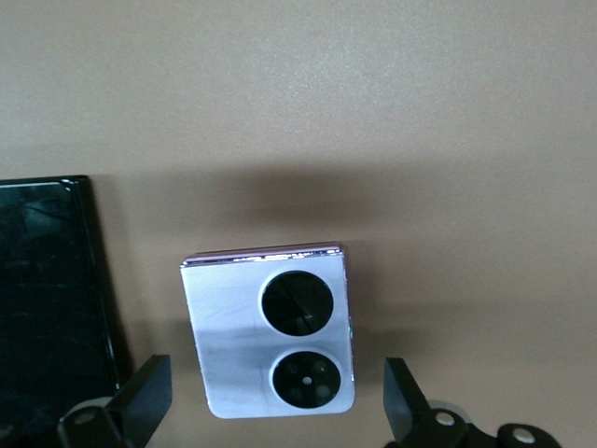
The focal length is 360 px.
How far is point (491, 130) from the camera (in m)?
0.15
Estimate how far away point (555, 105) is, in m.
0.15
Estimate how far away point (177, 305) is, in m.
0.18
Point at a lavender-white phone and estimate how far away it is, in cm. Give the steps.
Location: (270, 340)
Opposite edges: (194, 339), (351, 326)
Span in the image = √((351 − 194)² + (339 − 326)²) = 158 px
True span ≈ 7.4 cm
Depth = focal length × true span / span in the image = 360 × 7.4 / 158 = 16.9 cm
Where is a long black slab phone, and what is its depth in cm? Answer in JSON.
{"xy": [52, 300], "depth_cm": 17.2}
